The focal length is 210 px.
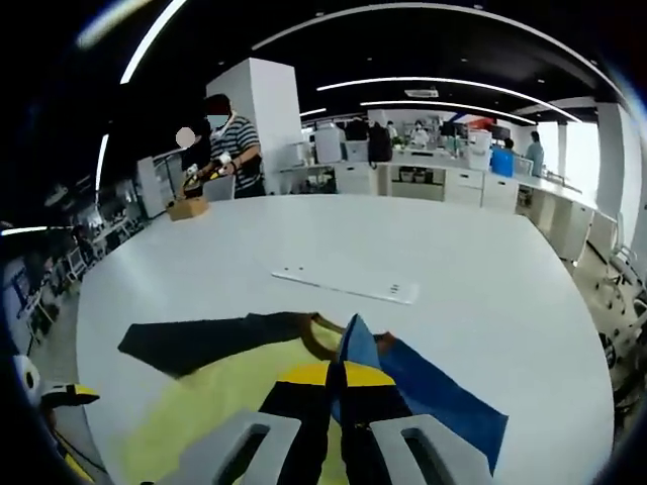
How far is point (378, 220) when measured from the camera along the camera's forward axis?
65.9 cm

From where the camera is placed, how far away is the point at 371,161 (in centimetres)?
202.9

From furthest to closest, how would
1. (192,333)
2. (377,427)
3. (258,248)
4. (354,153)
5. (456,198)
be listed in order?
(354,153) → (456,198) → (258,248) → (192,333) → (377,427)

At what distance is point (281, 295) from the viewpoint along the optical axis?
402 millimetres

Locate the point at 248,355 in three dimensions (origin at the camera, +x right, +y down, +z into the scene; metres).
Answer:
(-0.122, 0.138, 0.279)

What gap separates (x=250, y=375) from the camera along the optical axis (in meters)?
0.243

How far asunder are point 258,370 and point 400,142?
5621mm

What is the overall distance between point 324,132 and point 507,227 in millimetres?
2115

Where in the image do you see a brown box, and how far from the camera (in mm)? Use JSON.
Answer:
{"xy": [188, 208], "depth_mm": 1079}

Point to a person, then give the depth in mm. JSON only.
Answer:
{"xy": [230, 141], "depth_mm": 1233}

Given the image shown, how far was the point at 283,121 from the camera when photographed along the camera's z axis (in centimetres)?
261.1

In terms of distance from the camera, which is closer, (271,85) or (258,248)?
(258,248)

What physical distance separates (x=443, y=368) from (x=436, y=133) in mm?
6007

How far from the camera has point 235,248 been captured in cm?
61.9

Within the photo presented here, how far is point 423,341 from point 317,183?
10.054 ft

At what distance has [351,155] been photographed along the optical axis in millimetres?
2132

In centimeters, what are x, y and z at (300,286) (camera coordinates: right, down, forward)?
(-6.0, 4.9, 42.1)

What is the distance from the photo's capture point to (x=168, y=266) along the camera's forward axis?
0.581 metres

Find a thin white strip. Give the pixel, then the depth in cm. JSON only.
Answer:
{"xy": [344, 284], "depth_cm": 41.0}

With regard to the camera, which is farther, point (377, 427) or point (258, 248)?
point (258, 248)
